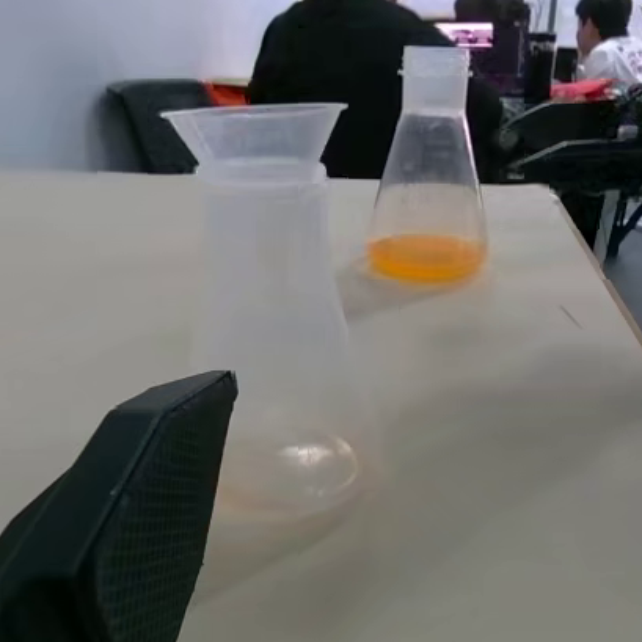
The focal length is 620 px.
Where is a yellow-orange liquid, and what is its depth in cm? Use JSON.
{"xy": [427, 258], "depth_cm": 45.6}
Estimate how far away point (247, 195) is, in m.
0.190
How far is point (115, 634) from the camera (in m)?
0.061
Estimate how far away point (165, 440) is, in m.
0.072
